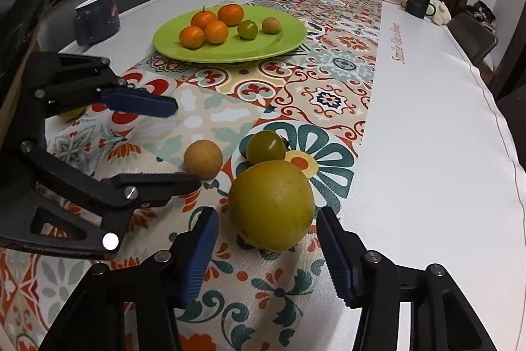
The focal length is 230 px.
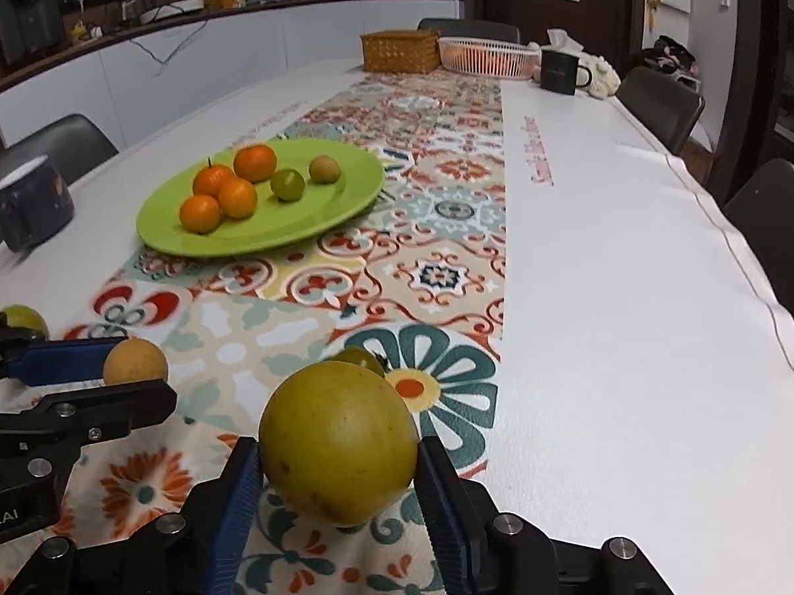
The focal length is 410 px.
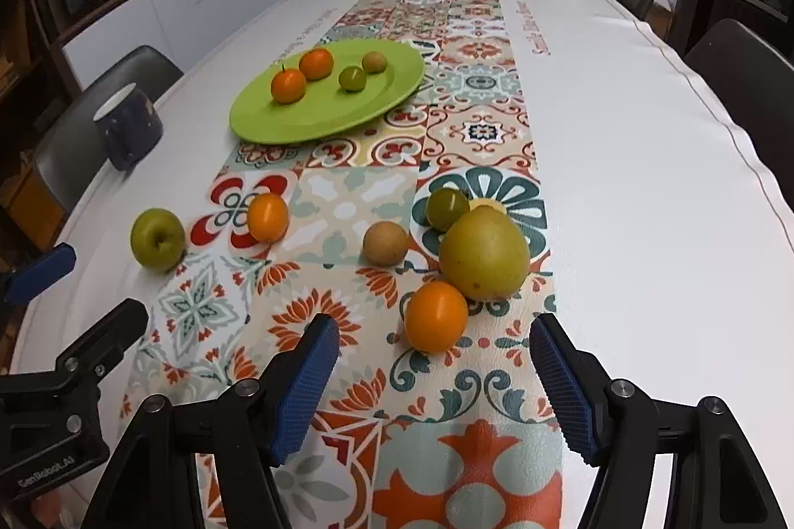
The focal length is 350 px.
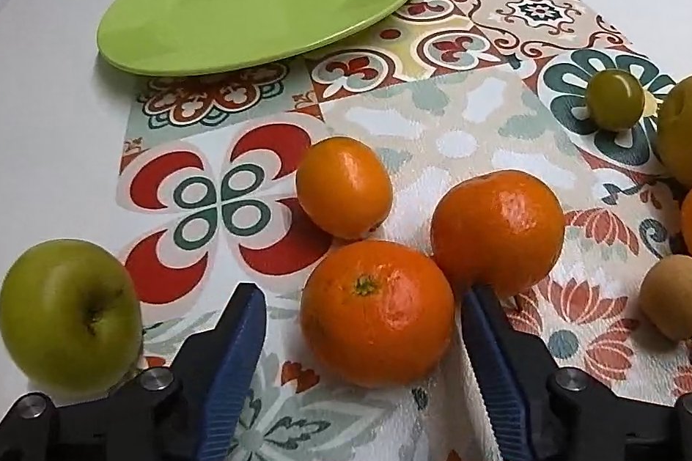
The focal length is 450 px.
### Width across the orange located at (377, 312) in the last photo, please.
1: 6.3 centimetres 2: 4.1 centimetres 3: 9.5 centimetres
2

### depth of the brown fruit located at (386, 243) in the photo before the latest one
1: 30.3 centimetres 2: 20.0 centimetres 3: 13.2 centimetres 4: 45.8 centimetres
2

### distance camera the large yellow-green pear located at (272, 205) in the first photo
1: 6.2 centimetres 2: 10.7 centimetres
2

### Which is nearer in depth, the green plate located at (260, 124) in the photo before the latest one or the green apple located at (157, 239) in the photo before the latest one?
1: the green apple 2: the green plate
1

